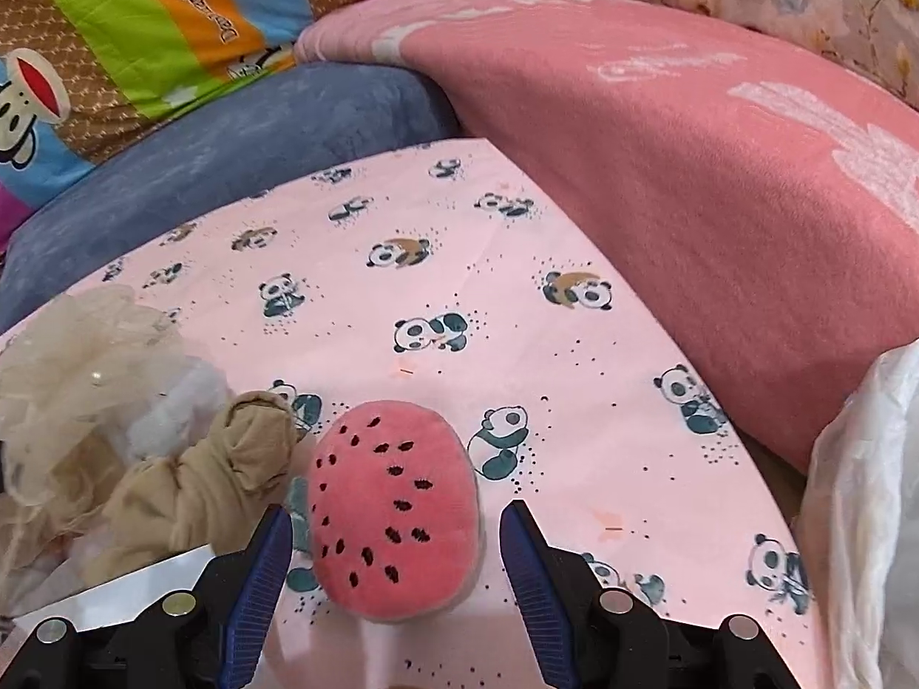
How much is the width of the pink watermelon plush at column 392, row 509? about 2.1in
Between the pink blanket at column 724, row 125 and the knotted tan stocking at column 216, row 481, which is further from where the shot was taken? the pink blanket
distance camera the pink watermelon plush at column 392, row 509 about 5.1in
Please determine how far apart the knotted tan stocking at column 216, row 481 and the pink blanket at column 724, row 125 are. about 14.9in
